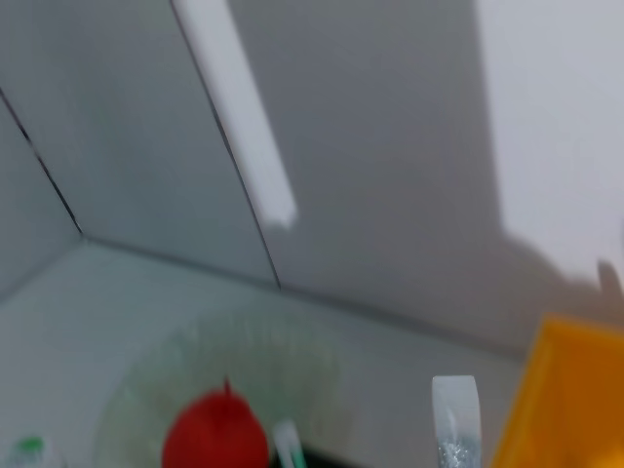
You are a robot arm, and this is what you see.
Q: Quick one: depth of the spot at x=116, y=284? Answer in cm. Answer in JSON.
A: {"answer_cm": 76.5}
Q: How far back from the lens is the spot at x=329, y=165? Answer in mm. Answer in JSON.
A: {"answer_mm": 548}
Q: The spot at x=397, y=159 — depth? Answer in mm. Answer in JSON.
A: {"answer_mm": 499}
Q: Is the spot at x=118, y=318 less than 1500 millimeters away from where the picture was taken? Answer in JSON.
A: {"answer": true}
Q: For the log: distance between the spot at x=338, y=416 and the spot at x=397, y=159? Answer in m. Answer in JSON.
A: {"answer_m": 0.227}
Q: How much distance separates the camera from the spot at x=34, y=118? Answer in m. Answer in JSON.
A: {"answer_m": 0.795}
